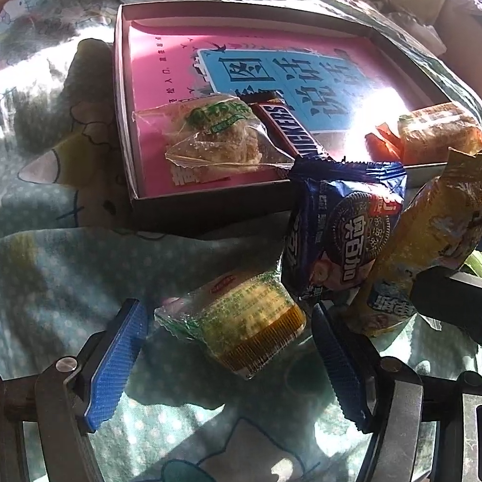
Query: If you crop this photo a little at a time from the bottom edge, which of the blue Oreo packet seen at [345, 229] or the orange-wrapped cake seen at [432, 132] gets cut off first?
Result: the blue Oreo packet
Query: With the camera turning rightward, would whatever is at the centre of the current view leave the shot earlier or later than the blue Oreo packet seen at [345, 229]?
Result: earlier
Query: If the blue Oreo packet seen at [345, 229] should be pushed toward the green-and-yellow wrapped cake seen at [248, 326], do the fingers go on its right or left side in the camera image?
Result: right
Query: Measuring horizontal pixel position from the image's left edge, is the green-and-yellow wrapped cake seen at [248, 326] nearer to that edge than the orange-wrapped cake seen at [432, 132]?
Result: yes
Query: To move the orange-wrapped cake seen at [432, 132] to the centre of the picture, should it be slid left or right?
Result: left
Query: If y counts upward from the bottom of the image, does min(y of the orange-wrapped cake seen at [432, 132], y of the blue Oreo packet seen at [345, 229]) equal the y of the orange-wrapped cake seen at [432, 132]?
Result: no
